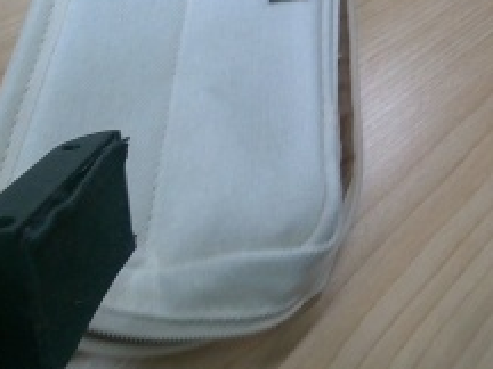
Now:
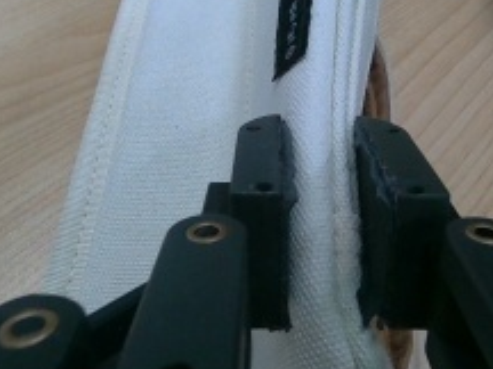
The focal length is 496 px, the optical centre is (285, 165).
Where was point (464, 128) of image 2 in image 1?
out of view
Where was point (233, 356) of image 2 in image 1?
on the gripper
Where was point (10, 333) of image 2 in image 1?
on the gripper
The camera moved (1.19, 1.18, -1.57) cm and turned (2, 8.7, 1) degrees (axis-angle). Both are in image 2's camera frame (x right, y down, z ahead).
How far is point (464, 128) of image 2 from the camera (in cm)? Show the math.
Same point in image 1: out of view, so can't triangulate
Depth ~ 23.0 cm
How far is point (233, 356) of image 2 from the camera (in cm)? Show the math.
Same point in image 1: it moves with the camera, so can't triangulate
Depth ~ 5.3 cm
